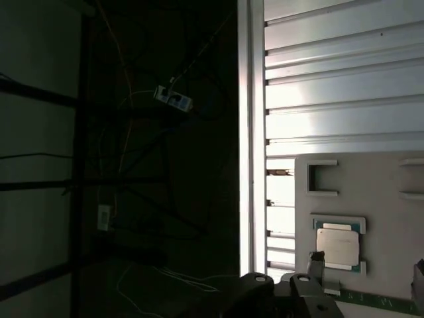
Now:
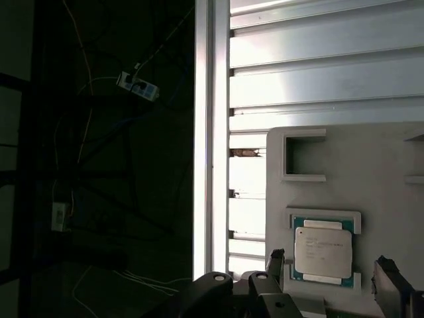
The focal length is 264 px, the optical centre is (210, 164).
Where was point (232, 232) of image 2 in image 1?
[269, 231]
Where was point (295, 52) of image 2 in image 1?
[316, 97]
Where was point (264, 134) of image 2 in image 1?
[293, 159]
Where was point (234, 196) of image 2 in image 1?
[270, 204]
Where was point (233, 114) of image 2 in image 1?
[269, 143]
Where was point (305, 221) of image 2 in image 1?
[324, 224]
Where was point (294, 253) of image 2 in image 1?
[316, 247]
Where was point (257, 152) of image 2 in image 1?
[287, 172]
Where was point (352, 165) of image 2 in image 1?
[359, 184]
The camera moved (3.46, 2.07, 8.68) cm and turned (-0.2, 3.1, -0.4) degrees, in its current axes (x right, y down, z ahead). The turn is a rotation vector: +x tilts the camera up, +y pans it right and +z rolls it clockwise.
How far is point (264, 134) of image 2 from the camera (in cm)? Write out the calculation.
Same point in image 1: (293, 159)
Lens distortion: small
With the camera's turn undone = (293, 159) rotated by (0.2, -3.1, 0.4) degrees = (278, 159)
Shift in y = 159 - 134 = 25 px
Pixels from centre = 159 - 164 = -5 px
Depth = (focal length * move down - pixels from centre * move ahead) / shift = (264 * 2.07 - (-5) * 8.68) / 25 = (546.48 - (-43.4)) / 25 = 589.88 / 25 = 23.6 cm
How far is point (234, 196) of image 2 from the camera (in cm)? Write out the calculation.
Same point in image 1: (270, 204)
Lens distortion: small
With the camera's turn undone = (270, 204) rotated by (0.2, -3.1, 0.4) degrees = (255, 203)
Shift in x = 255 - 234 = 21 px
Pixels from centre = 255 - 210 = 45 px
Depth = (focal length * move right - pixels from centre * move ahead) / shift = (264 * 3.46 - 45 * 8.68) / 21 = (913.44 - 390.6) / 21 = 522.84 / 21 = 24.9 cm
